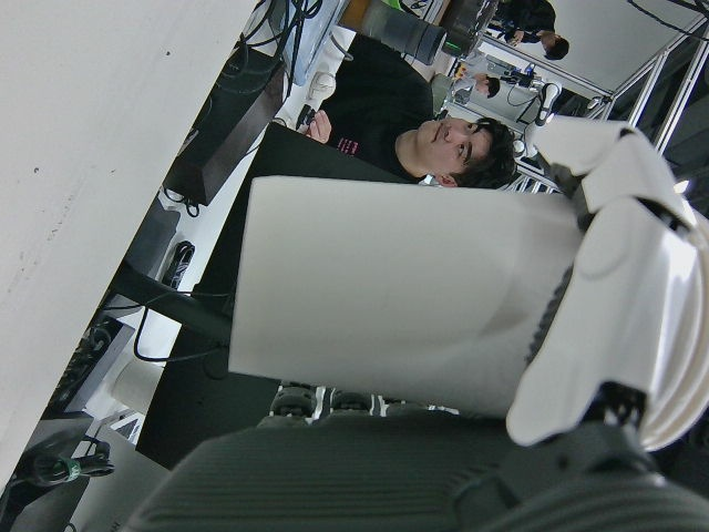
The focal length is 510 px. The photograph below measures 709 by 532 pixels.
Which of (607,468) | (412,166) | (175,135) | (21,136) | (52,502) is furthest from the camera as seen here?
(412,166)

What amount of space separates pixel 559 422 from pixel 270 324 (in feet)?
0.229

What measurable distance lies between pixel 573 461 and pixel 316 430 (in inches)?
2.06

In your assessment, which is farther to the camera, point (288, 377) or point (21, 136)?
point (21, 136)

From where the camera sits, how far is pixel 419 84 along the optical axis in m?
1.418

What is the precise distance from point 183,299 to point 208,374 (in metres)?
0.149

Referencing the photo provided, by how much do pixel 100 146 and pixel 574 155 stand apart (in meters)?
0.414

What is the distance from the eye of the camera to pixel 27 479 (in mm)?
630

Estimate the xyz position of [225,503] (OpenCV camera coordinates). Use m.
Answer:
(-0.024, 0.042, 0.093)

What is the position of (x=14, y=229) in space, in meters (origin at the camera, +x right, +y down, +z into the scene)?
(-0.252, -0.029, 0.378)

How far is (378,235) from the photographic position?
12.5 centimetres

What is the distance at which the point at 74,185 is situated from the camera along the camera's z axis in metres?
0.417

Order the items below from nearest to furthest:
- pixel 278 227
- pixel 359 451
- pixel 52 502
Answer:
pixel 359 451 < pixel 278 227 < pixel 52 502

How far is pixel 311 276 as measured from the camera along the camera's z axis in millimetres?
125

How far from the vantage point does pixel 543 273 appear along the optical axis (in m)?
0.120

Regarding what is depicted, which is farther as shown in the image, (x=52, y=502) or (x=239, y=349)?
(x=52, y=502)

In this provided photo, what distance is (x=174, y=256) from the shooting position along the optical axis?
845 millimetres

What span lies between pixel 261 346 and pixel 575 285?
0.248ft

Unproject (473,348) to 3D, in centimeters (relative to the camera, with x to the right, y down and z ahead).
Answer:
(2.8, 1.9, 12.1)

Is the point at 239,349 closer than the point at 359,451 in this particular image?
No

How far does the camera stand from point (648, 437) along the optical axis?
4.22 inches

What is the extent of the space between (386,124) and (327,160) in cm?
74.9

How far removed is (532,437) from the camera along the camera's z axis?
92mm
